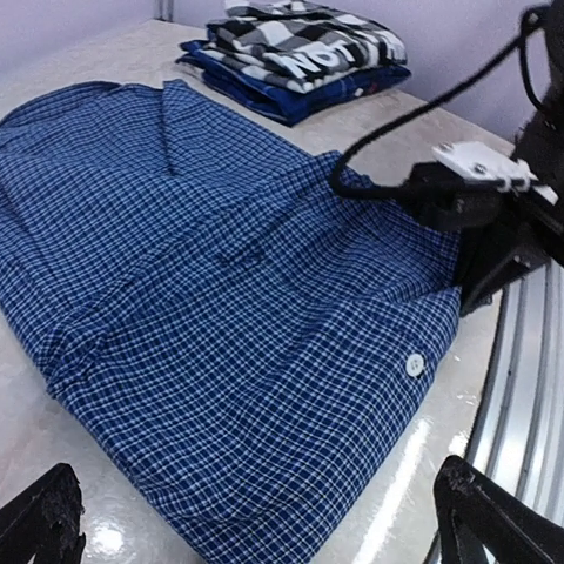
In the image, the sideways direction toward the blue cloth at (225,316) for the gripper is left.
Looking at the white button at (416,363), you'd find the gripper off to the left in this shot.
